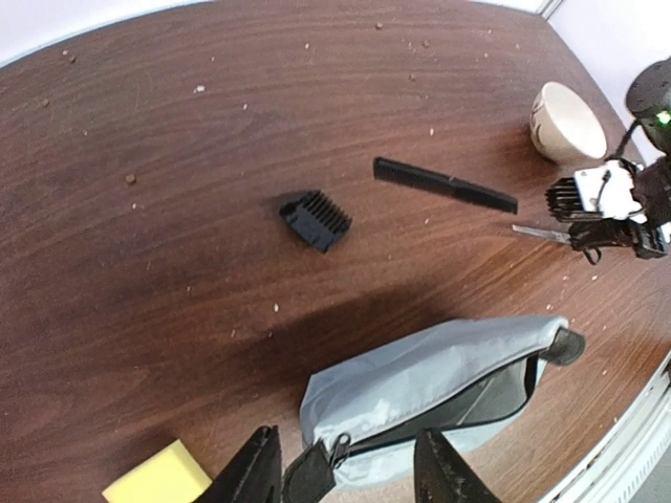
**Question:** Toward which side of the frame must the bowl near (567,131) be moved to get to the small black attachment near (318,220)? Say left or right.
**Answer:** left

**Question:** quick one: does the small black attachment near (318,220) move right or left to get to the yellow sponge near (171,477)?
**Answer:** left

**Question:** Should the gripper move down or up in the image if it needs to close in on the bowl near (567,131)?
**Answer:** up

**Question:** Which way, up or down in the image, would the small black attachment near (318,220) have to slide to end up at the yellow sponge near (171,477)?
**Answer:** down

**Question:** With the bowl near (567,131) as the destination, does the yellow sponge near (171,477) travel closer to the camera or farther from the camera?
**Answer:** farther

